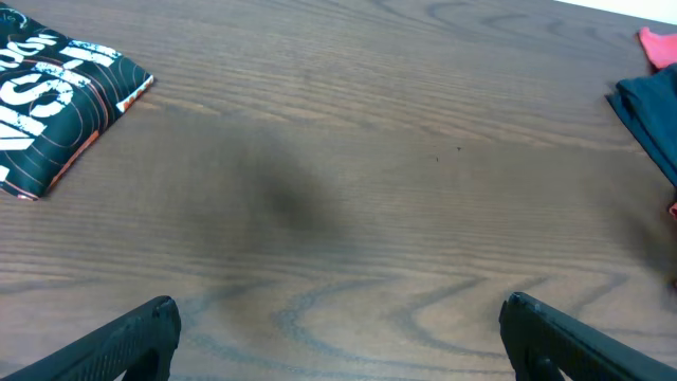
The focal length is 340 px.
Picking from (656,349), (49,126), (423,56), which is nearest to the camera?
(49,126)

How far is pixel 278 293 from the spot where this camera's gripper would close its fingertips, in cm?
23.0

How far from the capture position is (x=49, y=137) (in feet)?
0.97

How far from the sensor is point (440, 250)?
0.36 metres

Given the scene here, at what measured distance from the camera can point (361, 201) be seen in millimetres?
370

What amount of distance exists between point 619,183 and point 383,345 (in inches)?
16.12

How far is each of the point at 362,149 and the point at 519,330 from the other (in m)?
0.33

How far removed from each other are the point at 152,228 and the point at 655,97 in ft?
2.36

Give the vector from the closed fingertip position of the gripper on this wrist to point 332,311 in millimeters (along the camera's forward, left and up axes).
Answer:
(219, 7, -76)

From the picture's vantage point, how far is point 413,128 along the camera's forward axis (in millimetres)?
431

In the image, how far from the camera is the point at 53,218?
0.30 meters

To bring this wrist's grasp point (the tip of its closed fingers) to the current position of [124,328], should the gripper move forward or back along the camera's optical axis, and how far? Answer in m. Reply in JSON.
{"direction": "back", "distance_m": 0.024}

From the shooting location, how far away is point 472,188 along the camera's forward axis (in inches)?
16.12

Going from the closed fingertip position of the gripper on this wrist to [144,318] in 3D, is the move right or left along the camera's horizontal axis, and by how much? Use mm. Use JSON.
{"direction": "left", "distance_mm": 44}

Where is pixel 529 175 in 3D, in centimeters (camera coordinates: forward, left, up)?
(44.0, -24.2, 2.1)

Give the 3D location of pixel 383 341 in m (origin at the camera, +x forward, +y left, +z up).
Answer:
(0.313, -0.038, -0.137)

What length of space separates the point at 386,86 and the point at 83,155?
348mm

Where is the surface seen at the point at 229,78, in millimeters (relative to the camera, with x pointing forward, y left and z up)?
(403, 132, 132)

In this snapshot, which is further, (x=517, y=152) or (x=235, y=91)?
(x=517, y=152)

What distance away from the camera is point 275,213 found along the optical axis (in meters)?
0.34

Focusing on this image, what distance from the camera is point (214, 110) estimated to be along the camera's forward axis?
1.246 feet

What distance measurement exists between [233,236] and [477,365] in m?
0.26

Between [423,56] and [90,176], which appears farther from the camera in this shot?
[423,56]

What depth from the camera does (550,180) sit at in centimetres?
44.3

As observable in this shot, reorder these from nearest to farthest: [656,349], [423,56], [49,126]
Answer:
[49,126], [656,349], [423,56]

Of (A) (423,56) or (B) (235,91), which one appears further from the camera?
(A) (423,56)

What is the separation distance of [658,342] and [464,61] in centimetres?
41.6
